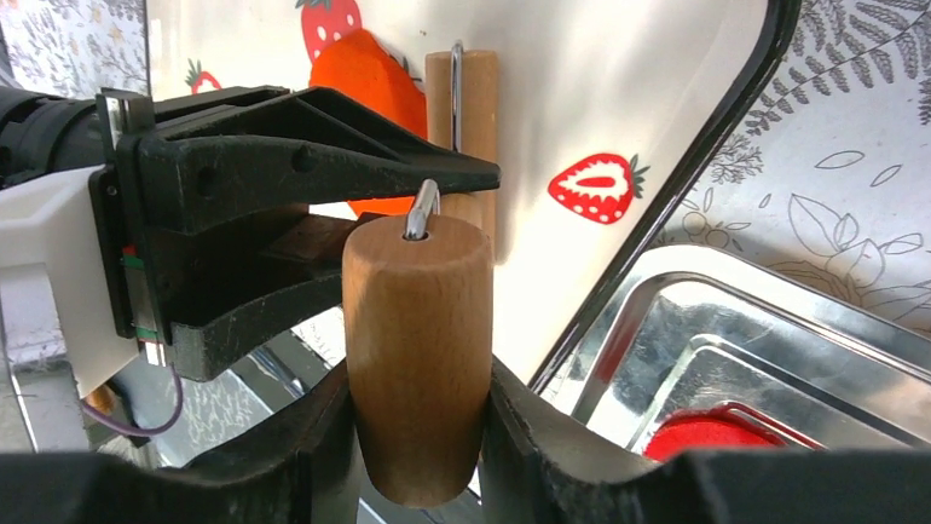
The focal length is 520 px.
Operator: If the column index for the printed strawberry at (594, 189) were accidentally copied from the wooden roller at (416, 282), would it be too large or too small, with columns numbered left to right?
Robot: too small
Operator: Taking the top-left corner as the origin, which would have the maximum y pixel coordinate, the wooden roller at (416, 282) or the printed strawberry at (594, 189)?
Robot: the wooden roller
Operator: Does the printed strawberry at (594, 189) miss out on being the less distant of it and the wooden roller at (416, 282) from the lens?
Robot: yes
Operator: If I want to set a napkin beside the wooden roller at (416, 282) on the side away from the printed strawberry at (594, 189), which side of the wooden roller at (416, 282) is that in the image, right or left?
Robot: left
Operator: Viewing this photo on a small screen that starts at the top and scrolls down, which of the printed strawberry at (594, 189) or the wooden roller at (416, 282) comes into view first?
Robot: the printed strawberry
